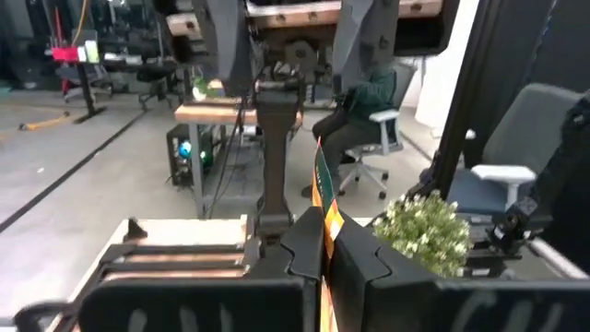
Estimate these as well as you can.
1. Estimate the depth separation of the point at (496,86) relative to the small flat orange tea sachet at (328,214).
I'd say 2.35 m.
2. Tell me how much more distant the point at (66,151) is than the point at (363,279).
3.13 m.
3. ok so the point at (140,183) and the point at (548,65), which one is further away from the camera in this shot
The point at (140,183) lies farther out.
